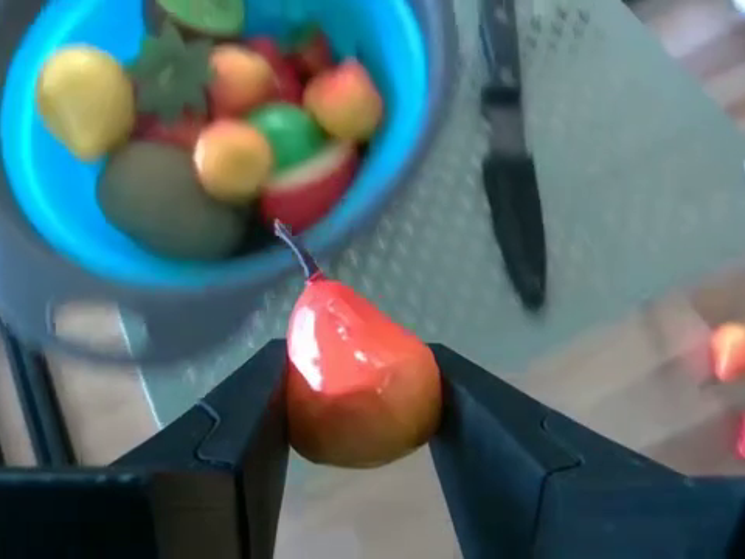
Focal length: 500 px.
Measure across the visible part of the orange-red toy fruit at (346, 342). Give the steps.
Real span ≈ 2.4 cm
Endpoints: (288, 347), (418, 338)
Apparent span = sqrt((418 - 288)^2 + (347 - 338)^2) = 130 px
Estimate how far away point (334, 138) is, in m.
0.23
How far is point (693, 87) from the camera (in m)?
0.26
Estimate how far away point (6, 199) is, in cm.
18.9
